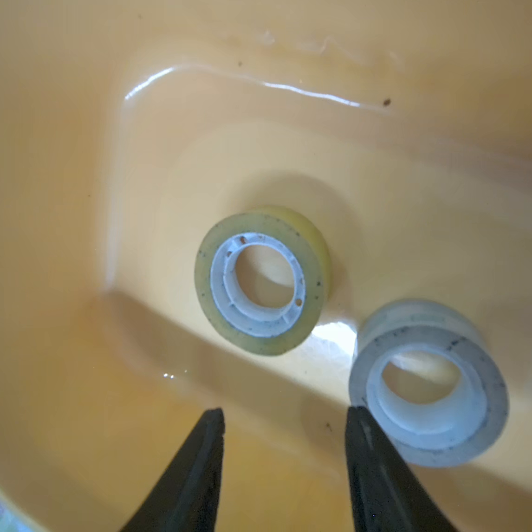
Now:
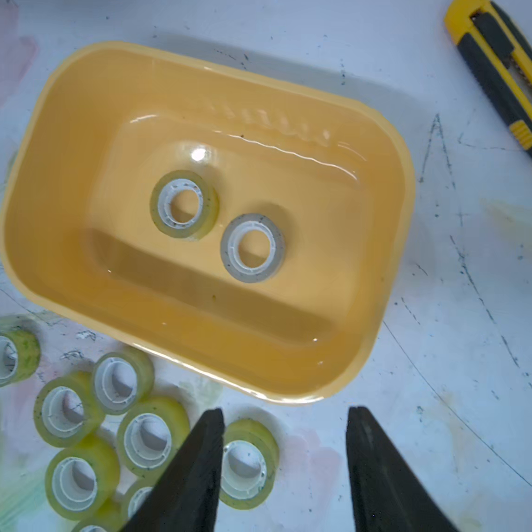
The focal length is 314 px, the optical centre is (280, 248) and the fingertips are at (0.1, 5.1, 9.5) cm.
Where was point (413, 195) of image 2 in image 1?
out of view
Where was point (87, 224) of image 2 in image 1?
[106, 286]
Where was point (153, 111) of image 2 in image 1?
[175, 58]
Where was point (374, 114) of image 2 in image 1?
out of view
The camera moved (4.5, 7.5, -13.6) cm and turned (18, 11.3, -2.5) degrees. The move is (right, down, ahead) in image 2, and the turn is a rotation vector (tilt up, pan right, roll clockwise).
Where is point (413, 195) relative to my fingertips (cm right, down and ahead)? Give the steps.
In image 1: out of view, so can't triangulate
Depth ≈ 16.9 cm
Right of the camera ≈ 7.2 cm
Down from the camera ≈ -2.7 cm
Offset = (right, down, depth) - fingertips = (7.2, -2.7, 16.9) - (0.1, 5.1, 9.5) = (7.1, -7.8, 7.4) cm
Would the fingertips close on that exact spot? no
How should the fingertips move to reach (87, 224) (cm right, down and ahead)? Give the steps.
In image 1: (106, 286)
Lens distortion: small
Corrected for the turn = (106, 286) rotated by (-18, -11.3, 2.5) degrees = (-15, 398)
Shift in y = 398 - 224 = 174 px
Pixels from centre = 398 - 248 = 150 px
Depth = (focal length × move down - pixels from centre × move ahead) / shift = (314 × 7.5 - 150 × (-13.6)) / 174 = (2355 - (-2040)) / 174 = 4395 / 174 = 25.3 cm
Right of the camera = (x - centre x) × depth / focal length = (87 - 280) × 25.3 / 314 = -15.6 cm
Down from the camera = (y - centre y) × depth / focal length = (224 - 248) × 25.3 / 314 = -1.9 cm
Offset = (right, down, depth) - fingertips = (-15.6, -1.9, 25.3) - (0.1, 5.1, 9.5) = (-15.7, -7.0, 15.8) cm
Would the fingertips close on that exact spot? no
